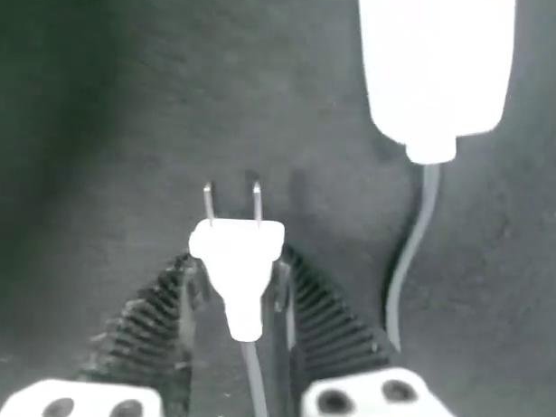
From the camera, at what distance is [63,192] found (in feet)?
0.419

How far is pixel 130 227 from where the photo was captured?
133 millimetres

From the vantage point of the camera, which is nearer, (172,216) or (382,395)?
(382,395)

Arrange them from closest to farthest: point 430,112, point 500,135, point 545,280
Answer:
point 430,112
point 500,135
point 545,280

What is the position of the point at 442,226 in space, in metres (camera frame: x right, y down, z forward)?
(0.053, 0.006, 0.134)

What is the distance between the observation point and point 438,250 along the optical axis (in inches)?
5.42

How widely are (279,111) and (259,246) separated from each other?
3.9cm

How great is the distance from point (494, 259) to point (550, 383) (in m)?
0.066

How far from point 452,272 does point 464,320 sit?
0.070ft

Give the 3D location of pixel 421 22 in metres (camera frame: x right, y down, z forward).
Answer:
(0.031, -0.040, 0.089)

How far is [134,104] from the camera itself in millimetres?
117

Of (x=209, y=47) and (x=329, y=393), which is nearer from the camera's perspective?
(x=329, y=393)

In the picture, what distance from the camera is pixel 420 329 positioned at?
151mm

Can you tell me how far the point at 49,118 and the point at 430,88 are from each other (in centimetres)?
10.4

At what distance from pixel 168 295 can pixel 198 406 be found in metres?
0.084

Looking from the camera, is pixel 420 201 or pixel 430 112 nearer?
pixel 430 112

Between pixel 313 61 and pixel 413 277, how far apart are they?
79 mm

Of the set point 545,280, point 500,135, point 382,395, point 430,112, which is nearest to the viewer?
point 382,395

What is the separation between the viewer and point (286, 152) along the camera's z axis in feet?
0.405

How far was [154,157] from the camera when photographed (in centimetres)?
12.4

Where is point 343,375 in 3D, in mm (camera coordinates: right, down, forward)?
(13, 34, 83)

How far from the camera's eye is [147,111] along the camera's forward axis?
4.64 inches

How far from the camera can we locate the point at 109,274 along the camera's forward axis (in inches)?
5.52
